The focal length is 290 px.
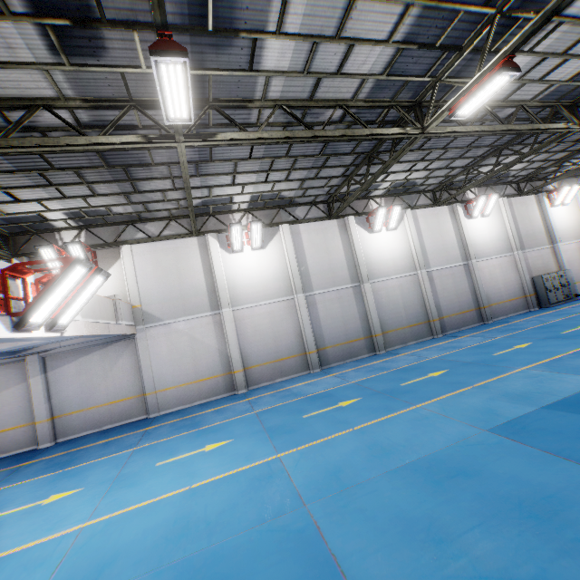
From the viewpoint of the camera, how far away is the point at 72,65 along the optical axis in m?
5.98

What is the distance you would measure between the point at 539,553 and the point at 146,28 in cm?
998

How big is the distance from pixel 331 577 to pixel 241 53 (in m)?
9.48

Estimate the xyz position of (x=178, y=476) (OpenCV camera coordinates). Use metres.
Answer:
(-2.66, 4.43, 6.90)

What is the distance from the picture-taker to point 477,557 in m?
3.35

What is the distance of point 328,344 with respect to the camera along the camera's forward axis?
15.6 metres

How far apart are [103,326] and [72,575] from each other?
6.43 meters

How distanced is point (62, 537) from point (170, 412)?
25.5ft

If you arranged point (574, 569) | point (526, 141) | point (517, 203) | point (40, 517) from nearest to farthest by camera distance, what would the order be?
1. point (574, 569)
2. point (40, 517)
3. point (526, 141)
4. point (517, 203)

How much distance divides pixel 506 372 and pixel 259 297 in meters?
10.5

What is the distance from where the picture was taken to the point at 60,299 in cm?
567

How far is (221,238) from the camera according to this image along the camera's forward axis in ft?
48.9

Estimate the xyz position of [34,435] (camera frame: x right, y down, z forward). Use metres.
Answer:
(-10.54, 6.01, 11.98)

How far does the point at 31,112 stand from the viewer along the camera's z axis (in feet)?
21.5

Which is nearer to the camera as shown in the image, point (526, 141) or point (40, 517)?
point (40, 517)

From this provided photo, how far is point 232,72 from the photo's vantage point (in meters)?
6.94

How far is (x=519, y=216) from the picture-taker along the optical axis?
20.7 metres

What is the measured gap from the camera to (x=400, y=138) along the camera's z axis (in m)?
11.6

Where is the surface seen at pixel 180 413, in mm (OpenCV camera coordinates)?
(-4728, 5355, 12555)

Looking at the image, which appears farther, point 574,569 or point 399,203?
point 399,203

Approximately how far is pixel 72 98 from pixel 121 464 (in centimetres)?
963

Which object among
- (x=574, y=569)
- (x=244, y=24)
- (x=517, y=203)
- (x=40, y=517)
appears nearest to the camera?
(x=574, y=569)

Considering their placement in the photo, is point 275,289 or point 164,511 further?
point 275,289
